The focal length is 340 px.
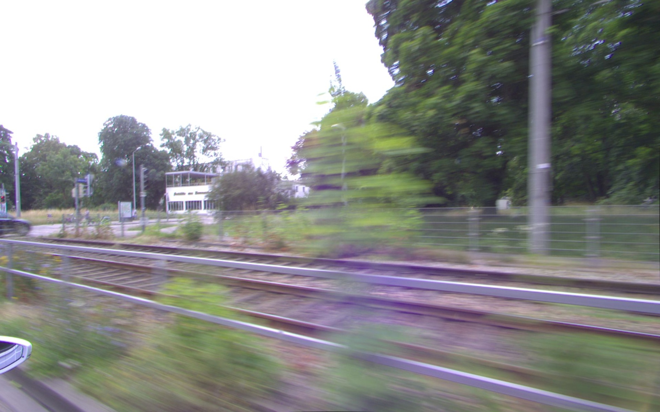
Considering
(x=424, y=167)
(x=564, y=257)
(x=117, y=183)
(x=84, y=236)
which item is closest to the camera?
(x=564, y=257)

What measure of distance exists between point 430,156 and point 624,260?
773cm

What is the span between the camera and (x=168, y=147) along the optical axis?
6808 centimetres

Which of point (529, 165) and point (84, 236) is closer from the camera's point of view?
point (529, 165)

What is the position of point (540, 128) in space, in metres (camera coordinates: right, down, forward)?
(6.23, -2.39, 9.99)

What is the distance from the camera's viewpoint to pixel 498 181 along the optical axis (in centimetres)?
1686

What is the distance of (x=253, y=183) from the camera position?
856 inches

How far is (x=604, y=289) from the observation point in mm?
6019

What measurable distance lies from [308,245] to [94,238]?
1417cm

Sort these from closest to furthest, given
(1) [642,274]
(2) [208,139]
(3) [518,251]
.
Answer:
1. (1) [642,274]
2. (3) [518,251]
3. (2) [208,139]

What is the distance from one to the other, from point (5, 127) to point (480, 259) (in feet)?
306

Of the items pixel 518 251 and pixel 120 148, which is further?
pixel 120 148

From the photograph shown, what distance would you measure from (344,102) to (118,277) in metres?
8.33

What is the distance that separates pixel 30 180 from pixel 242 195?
87430 mm

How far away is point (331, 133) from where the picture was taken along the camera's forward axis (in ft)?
6.62

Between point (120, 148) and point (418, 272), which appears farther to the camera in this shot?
point (120, 148)

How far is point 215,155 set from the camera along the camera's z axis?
7593 centimetres

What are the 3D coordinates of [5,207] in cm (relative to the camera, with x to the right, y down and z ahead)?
(-3441, -48, 3578)

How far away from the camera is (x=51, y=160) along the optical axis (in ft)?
222

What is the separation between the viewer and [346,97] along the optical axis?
191cm

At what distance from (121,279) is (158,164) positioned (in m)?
59.7

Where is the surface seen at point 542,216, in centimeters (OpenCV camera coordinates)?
(525, 9, 835)

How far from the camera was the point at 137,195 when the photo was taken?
59.1 m
